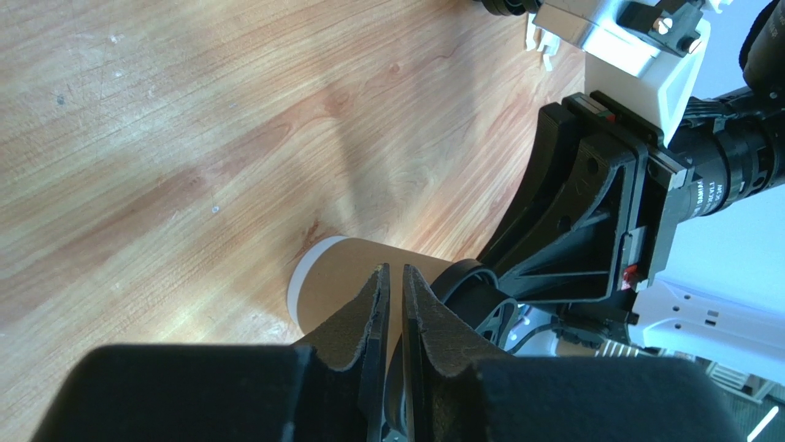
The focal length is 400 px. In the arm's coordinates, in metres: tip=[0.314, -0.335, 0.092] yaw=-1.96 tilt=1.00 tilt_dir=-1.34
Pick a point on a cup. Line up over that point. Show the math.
Cup: at (336, 276)
Spot straight below the gripper: (267, 224)
Offset right in the picture ≈ 0.017 m
Offset up in the picture ≈ -0.025 m
Picture right, in the arm's axes = (cos(yaw), sin(yaw)) = (cos(-1.96), sin(-1.96)) = (-0.379, -0.925)
Picture up, in the arm's axes = (-sin(yaw), cos(yaw)) = (0.925, -0.379)
Move = offset right × picture right + offset up × picture up = 0.017 × (-0.379, -0.925) + (-0.025) × (0.925, -0.379) = (-0.030, -0.006) m
New position = tip + move = (0.314, -0.335) + (-0.030, -0.006) = (0.284, -0.341) m
Length of the move = √((-0.030)² + (-0.006)²) = 0.031 m
Lined up already (within 0.02 m)? 0.031 ≥ 0.02, so no
